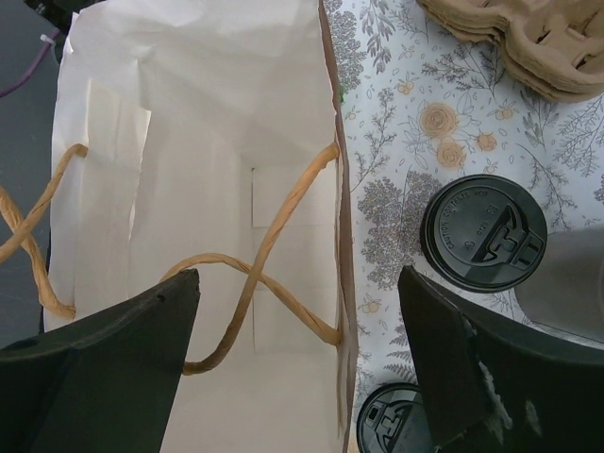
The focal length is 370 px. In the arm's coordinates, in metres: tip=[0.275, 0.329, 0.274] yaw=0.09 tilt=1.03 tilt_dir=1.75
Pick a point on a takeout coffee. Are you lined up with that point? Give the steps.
Takeout coffee: at (483, 231)
Going straight down, the gripper lands at: (335, 284)
Gap right in the picture ~ 0.116 m
Gap up in the picture ~ 0.038 m
Picture right, in the arm's axes = (cos(yaw), sin(yaw)) = (cos(0.09), sin(0.09)) = (0.996, 0.090)
Picture up, in the arm's axes = (-sin(yaw), cos(yaw)) = (-0.090, 0.996)
Move = gap right * picture right + gap up * picture up = 0.116 * (0.996, 0.090) + 0.038 * (-0.090, 0.996) = (0.112, 0.048) m
Target = tip + move = (0.275, 0.329) + (0.112, 0.048) = (0.387, 0.377) m
Distance to move = sqrt(0.112**2 + 0.048**2) = 0.122 m
Lined up (within 0.02 m)? 0.122 >= 0.02, so no
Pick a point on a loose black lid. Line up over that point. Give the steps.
Loose black lid: at (395, 425)
Going straight down, the gripper lands at: (335, 284)
Gap right in the picture ~ 0.057 m
Gap up in the picture ~ -0.135 m
Picture right, in the arm's axes = (cos(yaw), sin(yaw)) = (cos(0.09), sin(0.09)) = (0.996, 0.090)
Picture up, in the arm's axes = (-sin(yaw), cos(yaw)) = (-0.090, 0.996)
Move = gap right * picture right + gap up * picture up = 0.057 * (0.996, 0.090) + (-0.135) * (-0.090, 0.996) = (0.069, -0.129) m
Target = tip + move = (0.275, 0.329) + (0.069, -0.129) = (0.344, 0.200) m
Distance to move = sqrt(0.069**2 + (-0.129)**2) = 0.146 m
Lined up before the move (within 0.02 m)? 0.146 >= 0.02, so no
